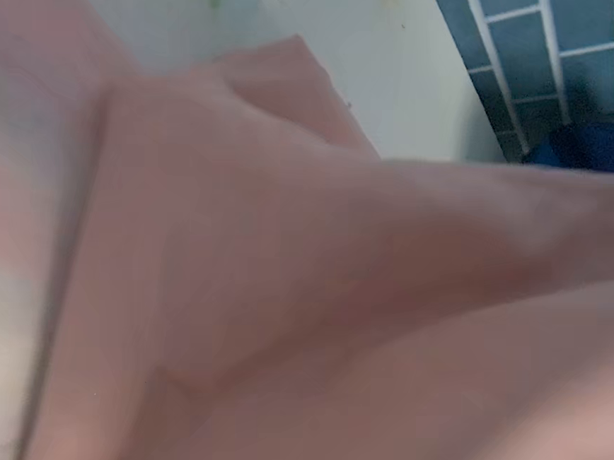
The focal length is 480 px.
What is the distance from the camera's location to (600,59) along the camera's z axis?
1.567 ft

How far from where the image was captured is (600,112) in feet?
1.810

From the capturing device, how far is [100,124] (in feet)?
0.469

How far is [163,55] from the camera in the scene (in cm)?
16.6

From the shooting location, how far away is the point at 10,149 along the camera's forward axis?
0.118 meters

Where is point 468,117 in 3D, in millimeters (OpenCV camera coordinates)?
(126, -81, 466)

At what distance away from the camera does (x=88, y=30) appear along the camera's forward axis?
0.460 ft

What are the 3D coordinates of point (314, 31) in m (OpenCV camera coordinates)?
(-0.001, -0.084, 0.251)

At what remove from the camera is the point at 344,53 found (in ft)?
0.907

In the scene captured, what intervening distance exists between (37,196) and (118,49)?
5.1 centimetres

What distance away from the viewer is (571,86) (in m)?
0.516

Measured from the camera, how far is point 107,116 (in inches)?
5.71

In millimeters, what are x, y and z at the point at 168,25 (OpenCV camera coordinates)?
(-48, -63, 167)
